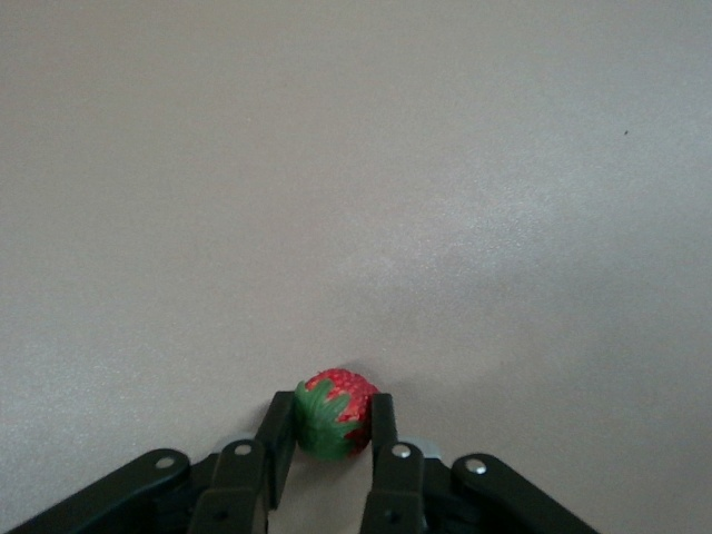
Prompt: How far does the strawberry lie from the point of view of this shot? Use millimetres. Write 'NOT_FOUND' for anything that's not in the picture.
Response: 144 mm

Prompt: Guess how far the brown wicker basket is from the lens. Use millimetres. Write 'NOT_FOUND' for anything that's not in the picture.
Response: NOT_FOUND

